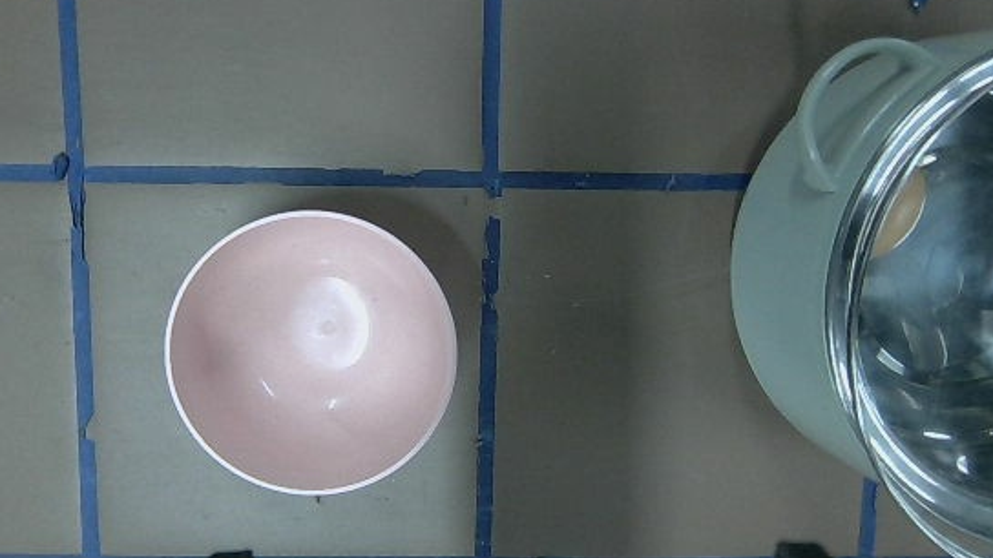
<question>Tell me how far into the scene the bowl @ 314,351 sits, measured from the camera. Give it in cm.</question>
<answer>49.2 centimetres</answer>
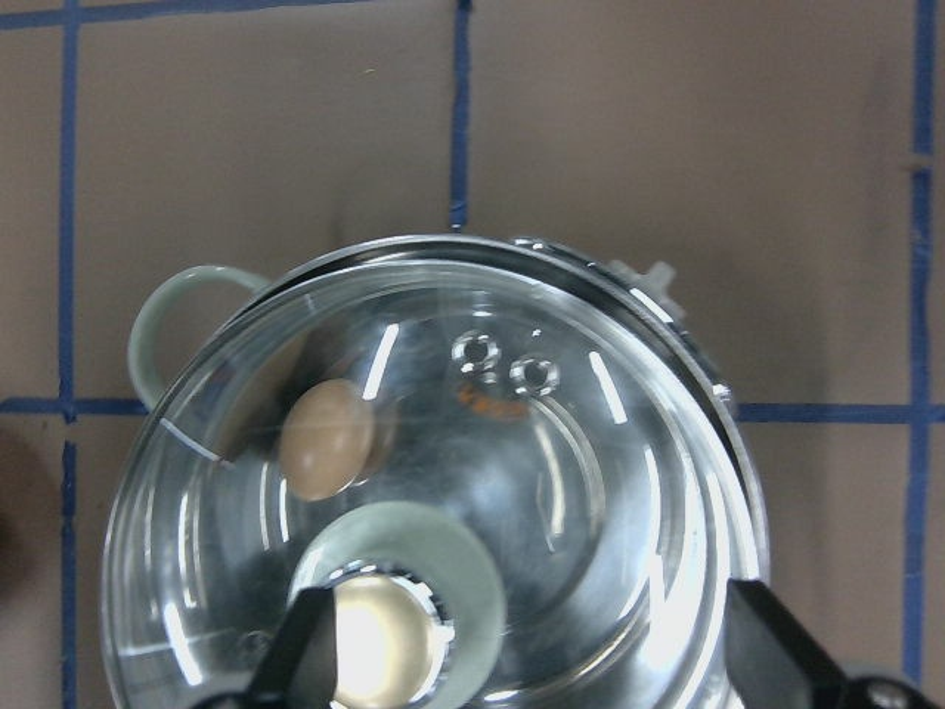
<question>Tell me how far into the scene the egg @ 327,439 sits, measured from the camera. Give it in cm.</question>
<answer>31.7 centimetres</answer>
